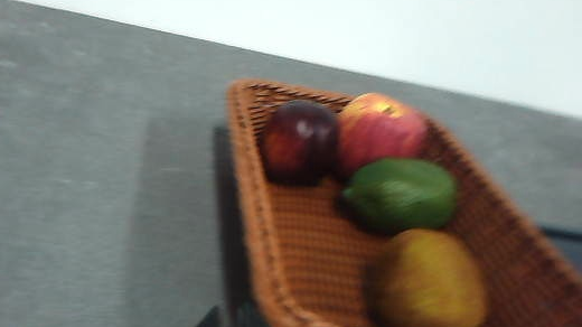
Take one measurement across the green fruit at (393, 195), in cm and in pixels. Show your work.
Real size ≈ 7.7 cm
Endpoints: (343, 195), (454, 195)
Size in pixels = 454 - 343 = 111 px
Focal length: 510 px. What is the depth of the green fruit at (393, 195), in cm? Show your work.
Distance from the camera = focal length × real size / size in pixels = 510 × 7.7 / 111 = 35.4 cm
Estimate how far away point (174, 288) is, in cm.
29.5
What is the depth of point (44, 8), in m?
0.665
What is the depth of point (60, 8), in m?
0.673
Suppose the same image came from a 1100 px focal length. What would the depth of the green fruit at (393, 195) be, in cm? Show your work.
Distance from the camera = focal length × real size / size in pixels = 1100 × 7.7 / 111 = 76.3 cm
